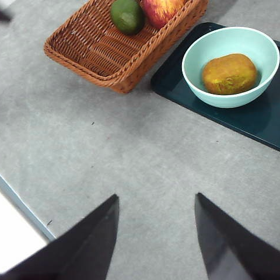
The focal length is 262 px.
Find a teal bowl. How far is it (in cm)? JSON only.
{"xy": [221, 41], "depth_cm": 37.6}
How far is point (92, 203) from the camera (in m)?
0.352
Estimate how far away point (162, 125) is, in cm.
38.7
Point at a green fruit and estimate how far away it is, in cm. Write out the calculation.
Location: (126, 15)
Edges: (111, 17), (145, 17)
Size in the image = 145 − 111 = 34 px
Actual size ≈ 6.0 cm
Depth = focal length × actual size ÷ size in the image = 262 × 6.0 ÷ 34 = 46.2 cm
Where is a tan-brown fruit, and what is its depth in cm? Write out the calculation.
Location: (230, 73)
Edges: (203, 82), (255, 67)
Size in the image = √((255 − 203)² + (82 − 67)²) = 54 px
Actual size ≈ 6.9 cm
Depth = focal length × actual size ÷ size in the image = 262 × 6.9 ÷ 54 = 33.5 cm
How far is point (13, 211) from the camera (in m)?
0.378
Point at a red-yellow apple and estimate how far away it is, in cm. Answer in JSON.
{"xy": [160, 8], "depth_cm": 42.1}
